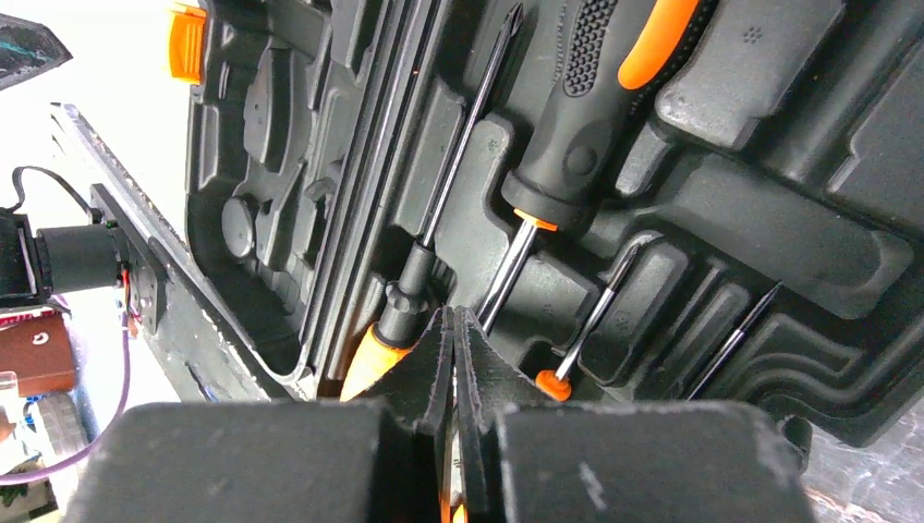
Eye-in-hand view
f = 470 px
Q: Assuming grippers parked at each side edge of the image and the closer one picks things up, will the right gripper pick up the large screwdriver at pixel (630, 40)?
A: Yes
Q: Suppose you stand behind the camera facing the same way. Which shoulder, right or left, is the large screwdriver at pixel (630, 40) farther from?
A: Left
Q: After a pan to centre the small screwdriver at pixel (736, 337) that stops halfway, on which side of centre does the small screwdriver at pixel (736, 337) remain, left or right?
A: Right
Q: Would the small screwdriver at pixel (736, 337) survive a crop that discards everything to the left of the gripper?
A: Yes
